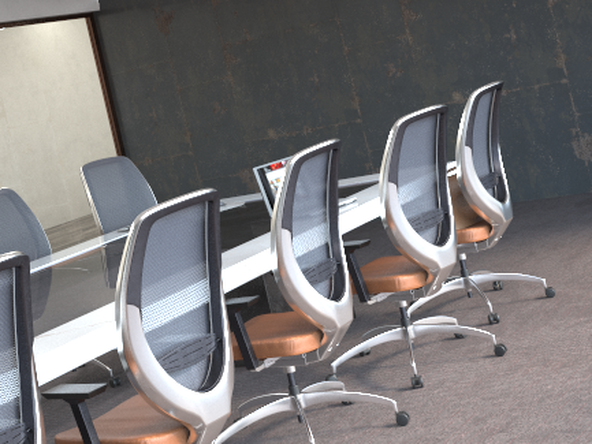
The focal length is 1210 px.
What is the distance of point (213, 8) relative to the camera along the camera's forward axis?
1100 cm

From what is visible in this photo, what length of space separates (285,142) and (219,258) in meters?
7.04

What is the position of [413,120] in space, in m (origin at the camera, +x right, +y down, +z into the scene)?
(0.51, -0.44, 5.33)

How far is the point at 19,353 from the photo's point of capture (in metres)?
3.35

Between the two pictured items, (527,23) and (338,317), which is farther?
(527,23)

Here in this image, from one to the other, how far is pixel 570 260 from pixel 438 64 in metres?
3.14

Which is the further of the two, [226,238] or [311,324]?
[226,238]

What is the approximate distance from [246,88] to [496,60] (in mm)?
2352

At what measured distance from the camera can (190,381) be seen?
391 centimetres

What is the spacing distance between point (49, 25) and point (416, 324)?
21.3 feet

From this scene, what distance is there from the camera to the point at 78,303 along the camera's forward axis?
15.7 feet

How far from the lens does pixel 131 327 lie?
3.67m

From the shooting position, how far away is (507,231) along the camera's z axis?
880 centimetres

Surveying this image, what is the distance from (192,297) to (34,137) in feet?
23.5

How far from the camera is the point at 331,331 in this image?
479 cm

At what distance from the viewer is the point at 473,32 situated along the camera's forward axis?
990cm

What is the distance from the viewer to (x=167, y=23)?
37.0ft

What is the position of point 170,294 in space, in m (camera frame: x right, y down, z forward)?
(-0.40, 0.23, 3.88)

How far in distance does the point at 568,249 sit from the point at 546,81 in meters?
2.38

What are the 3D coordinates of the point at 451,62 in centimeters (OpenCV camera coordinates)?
(127, -131, 1004)

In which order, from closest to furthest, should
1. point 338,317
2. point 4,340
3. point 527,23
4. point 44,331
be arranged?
1. point 4,340
2. point 44,331
3. point 338,317
4. point 527,23

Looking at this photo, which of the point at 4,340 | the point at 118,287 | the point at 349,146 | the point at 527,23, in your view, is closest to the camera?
the point at 4,340
